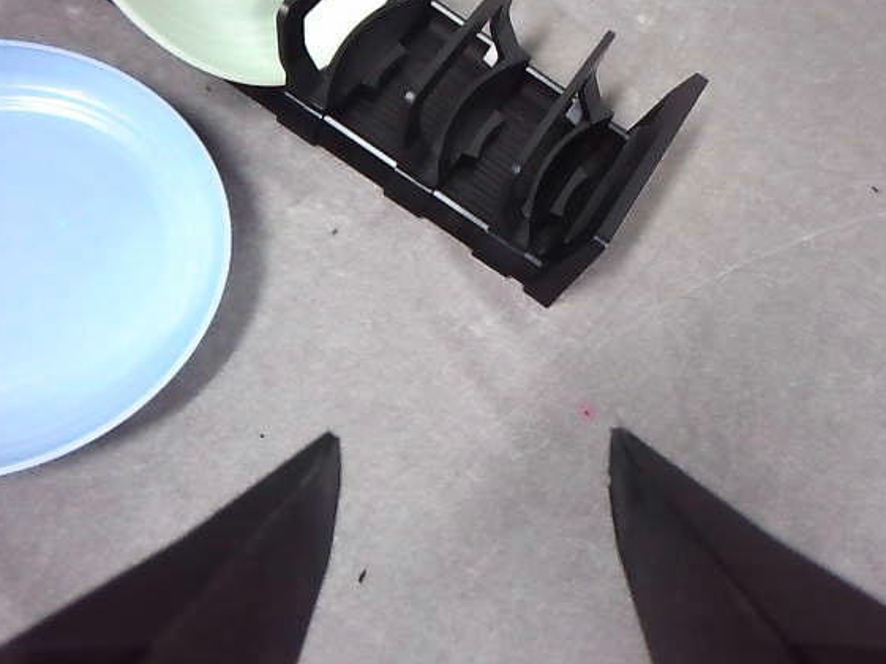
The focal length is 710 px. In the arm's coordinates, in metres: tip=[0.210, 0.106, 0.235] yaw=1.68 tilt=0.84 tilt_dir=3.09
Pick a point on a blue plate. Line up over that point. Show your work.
Blue plate: at (67, 256)
Spot straight below the gripper: (378, 564)
Offset right in the image ≈ -0.150 m
Offset up in the image ≈ 0.123 m
Image right, in the arm's axes = (cos(yaw), sin(yaw)) = (cos(1.68), sin(1.68)) = (-0.109, 0.994)
Image up, in the arm's axes = (-sin(yaw), cos(yaw)) = (-0.994, -0.109)
Move = offset right × image right + offset up × image up = -0.150 × (-0.109, 0.994) + 0.123 × (-0.994, -0.109) = (-0.106, -0.163) m
Goal = tip + move = (0.210, 0.106) + (-0.106, -0.163) = (0.104, -0.057) m
Distance to move = √((-0.106)² + (-0.163)²) = 0.194 m
Lined up before the move (within 0.02 m)? 0.194 ≥ 0.02, so no
